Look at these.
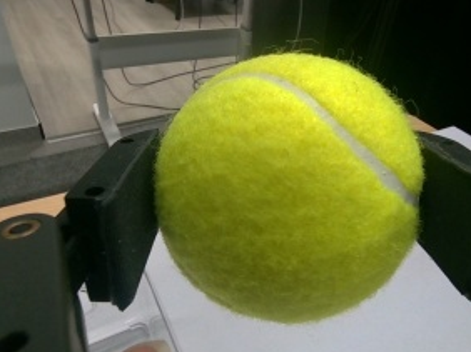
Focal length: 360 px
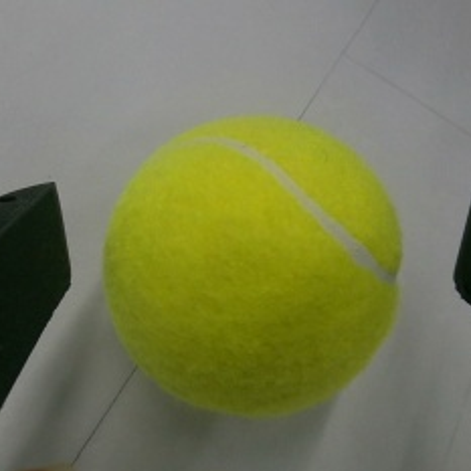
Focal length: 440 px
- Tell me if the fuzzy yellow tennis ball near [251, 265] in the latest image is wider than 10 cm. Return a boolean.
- False
